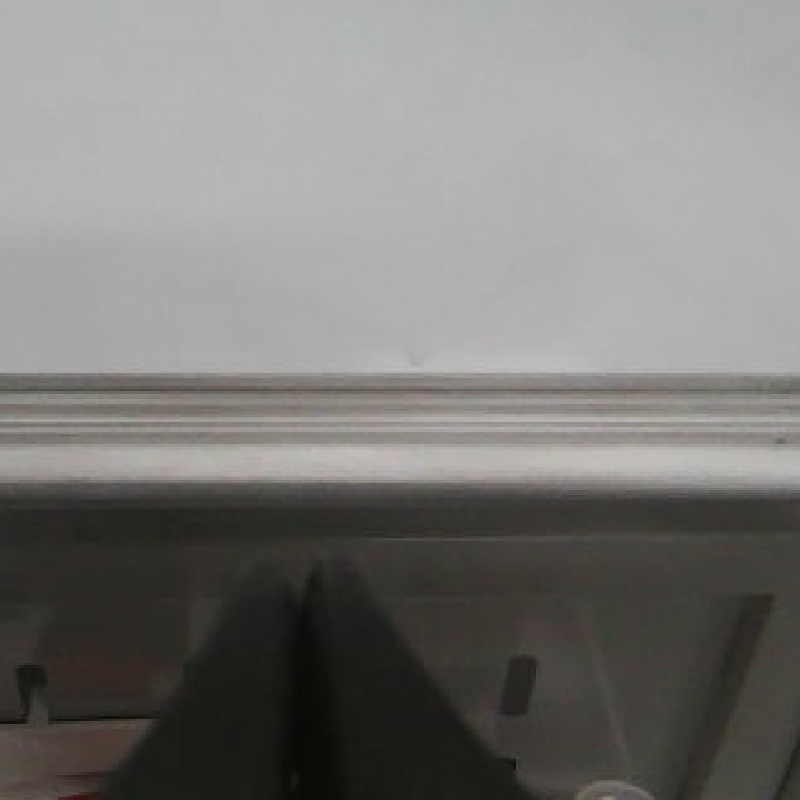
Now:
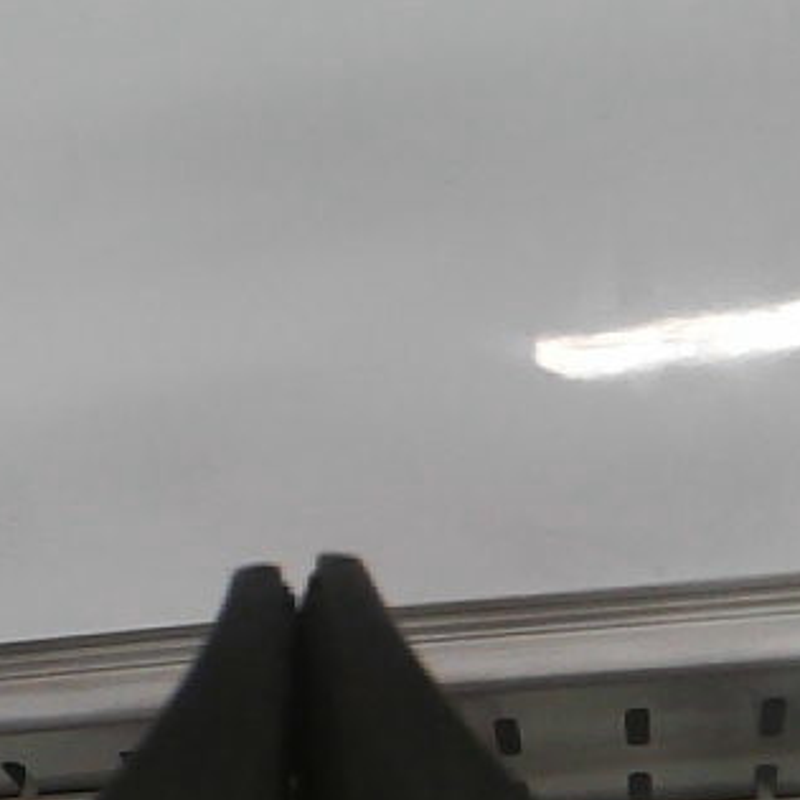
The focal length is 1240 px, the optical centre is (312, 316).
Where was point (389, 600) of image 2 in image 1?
[49, 366]
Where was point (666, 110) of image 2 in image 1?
out of view
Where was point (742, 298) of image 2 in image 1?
[559, 21]
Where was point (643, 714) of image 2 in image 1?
hidden
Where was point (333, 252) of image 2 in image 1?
out of view
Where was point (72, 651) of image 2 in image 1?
out of view
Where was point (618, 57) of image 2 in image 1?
out of view
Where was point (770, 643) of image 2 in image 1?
[546, 463]
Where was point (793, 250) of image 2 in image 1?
out of view
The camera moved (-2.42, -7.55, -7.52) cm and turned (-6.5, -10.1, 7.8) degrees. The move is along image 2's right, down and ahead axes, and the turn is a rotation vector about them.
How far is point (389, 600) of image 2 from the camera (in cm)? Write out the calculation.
Same point in image 1: (49, 366)
Lens distortion: small
Corrected for the turn = (49, 366) rotated by (6.5, 10.1, -7.8) degrees = (270, 245)
Disparity in y = 245 - 600 = -355 px
Pixels from centre = 245 - 316 = -71 px
Depth = (focal length * move down - pixels from centre * move ahead) / disparity = (1240 * (-7.55) - (-71) * (-7.52)) / (-355) = (-9362 - 533.92) / (-355) = -9895.92 / (-355) = 27.9 cm
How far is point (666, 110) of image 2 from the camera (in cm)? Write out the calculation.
Same point in image 1: out of view, so can't triangulate
Estimated depth ≈ 26.7 cm
